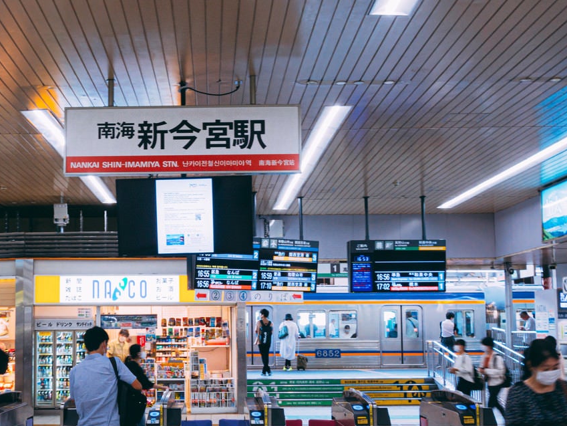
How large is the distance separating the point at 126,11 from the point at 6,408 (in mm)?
4264

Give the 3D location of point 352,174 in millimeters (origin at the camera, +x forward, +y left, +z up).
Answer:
(10525, -1028, 587)

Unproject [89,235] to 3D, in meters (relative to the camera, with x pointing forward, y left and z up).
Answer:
(12.60, 3.79, -0.44)

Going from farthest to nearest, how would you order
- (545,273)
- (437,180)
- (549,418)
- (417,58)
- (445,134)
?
(545,273), (437,180), (445,134), (417,58), (549,418)

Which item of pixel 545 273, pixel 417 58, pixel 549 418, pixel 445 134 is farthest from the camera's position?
pixel 545 273

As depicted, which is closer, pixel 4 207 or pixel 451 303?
pixel 4 207

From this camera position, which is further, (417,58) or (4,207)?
(4,207)

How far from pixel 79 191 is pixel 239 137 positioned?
21.3 feet

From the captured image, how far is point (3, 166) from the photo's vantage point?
9225 millimetres

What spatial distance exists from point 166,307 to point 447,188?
5.68m

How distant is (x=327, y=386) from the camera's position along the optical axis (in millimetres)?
14801

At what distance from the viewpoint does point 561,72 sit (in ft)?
21.8

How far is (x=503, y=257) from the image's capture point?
1464cm

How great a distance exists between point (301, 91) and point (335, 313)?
12.8 m

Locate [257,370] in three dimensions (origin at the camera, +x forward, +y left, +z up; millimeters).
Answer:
(17172, 684, -4090)

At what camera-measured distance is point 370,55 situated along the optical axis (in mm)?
5993

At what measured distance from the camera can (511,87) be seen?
7015 mm

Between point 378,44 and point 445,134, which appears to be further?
point 445,134

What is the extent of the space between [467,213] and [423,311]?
5.57m

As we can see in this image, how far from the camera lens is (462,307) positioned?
19799mm

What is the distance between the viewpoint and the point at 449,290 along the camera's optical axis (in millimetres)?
20859

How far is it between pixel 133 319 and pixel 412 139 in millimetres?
6764

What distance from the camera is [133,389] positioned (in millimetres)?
5269
